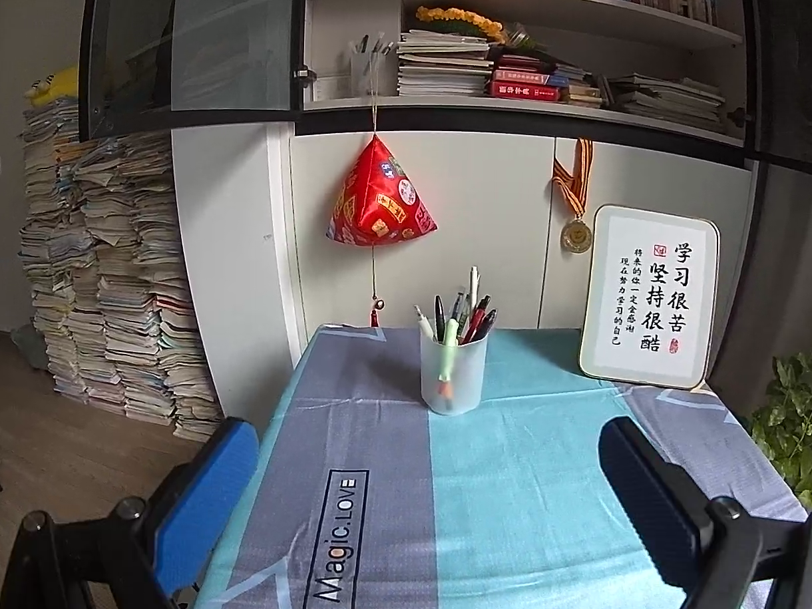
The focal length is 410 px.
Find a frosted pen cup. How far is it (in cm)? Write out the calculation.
Pixel: (455, 396)
Edges: (420, 372), (483, 377)
Size in the image = √((483 − 420)² + (377 − 372)²) = 63 px
True size ≈ 7.2 cm
Depth = focal length × true size / size in the image = 410 × 7.2 / 63 = 46.9 cm
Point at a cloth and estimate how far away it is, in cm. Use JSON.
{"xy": [422, 570], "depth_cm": 27.4}
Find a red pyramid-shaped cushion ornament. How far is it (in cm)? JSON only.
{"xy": [377, 206], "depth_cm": 64.2}
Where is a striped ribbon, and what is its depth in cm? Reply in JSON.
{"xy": [573, 182], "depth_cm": 75.0}
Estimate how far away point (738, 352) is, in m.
0.885
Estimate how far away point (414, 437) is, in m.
0.425
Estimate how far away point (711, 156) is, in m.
0.731
